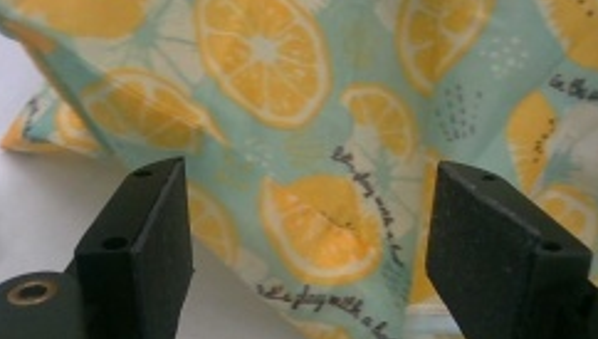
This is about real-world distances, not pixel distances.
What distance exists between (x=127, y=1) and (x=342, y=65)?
2.83 inches

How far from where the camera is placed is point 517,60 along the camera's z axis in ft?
0.566

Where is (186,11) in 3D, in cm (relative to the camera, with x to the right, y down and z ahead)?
(-3.2, -4.5, 15.5)

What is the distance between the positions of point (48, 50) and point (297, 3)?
79mm

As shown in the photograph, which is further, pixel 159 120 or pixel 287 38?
pixel 287 38

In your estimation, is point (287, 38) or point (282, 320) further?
point (282, 320)

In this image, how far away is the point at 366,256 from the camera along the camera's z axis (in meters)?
0.167

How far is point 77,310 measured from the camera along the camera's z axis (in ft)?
0.223

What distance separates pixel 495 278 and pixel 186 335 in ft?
0.495

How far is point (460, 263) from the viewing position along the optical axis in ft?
0.324

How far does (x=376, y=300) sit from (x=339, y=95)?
6.8 cm

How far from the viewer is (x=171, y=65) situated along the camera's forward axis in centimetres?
15.0

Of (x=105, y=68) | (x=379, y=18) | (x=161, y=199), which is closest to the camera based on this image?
(x=161, y=199)

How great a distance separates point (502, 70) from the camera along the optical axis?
173 mm

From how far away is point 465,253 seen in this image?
0.098 metres

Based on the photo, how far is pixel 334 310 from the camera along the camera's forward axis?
6.29 inches

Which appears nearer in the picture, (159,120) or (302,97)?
(159,120)

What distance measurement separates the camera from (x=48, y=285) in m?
0.072

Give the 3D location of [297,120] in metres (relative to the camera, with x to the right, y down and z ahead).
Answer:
(-0.001, -0.015, 0.171)

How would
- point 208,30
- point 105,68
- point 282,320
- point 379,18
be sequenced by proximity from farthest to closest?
point 282,320 > point 379,18 > point 208,30 > point 105,68

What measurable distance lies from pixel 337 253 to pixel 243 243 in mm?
29

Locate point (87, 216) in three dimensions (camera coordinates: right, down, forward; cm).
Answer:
(-9.5, 2.1, 23.5)
